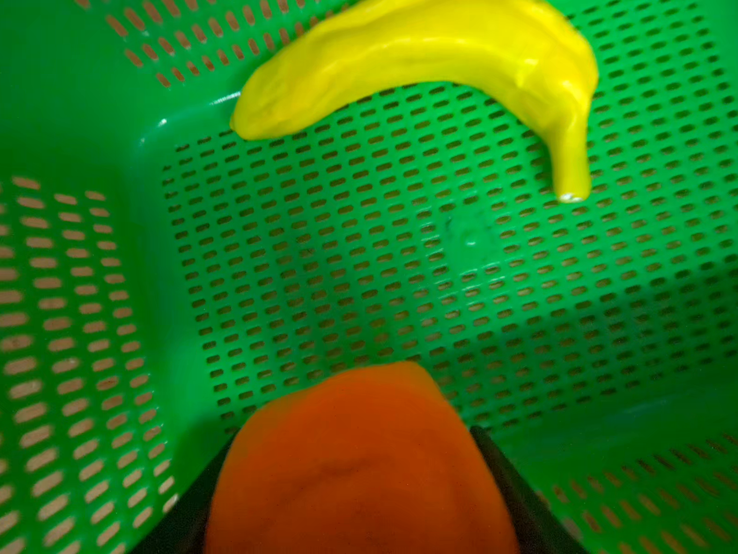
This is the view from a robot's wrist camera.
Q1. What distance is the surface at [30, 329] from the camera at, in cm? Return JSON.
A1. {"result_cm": 10.2}

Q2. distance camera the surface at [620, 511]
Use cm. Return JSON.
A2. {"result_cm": 12.1}

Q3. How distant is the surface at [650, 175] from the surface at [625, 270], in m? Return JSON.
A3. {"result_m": 0.044}

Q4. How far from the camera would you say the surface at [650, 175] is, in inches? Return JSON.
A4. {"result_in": 5.8}

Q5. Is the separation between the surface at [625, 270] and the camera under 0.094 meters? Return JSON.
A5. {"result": false}

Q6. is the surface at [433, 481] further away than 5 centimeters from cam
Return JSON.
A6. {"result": true}

